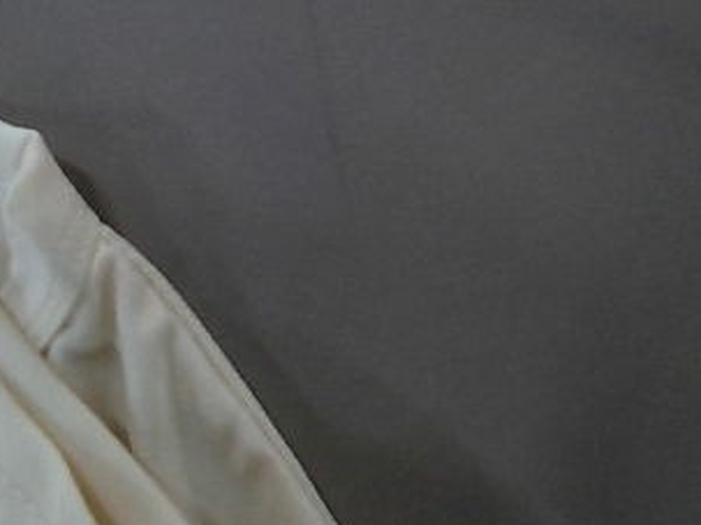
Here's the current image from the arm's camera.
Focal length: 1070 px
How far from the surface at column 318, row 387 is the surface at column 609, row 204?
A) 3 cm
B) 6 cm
B)
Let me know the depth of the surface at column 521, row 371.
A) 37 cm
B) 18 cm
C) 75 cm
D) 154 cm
B)
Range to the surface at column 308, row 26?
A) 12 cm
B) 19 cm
B)
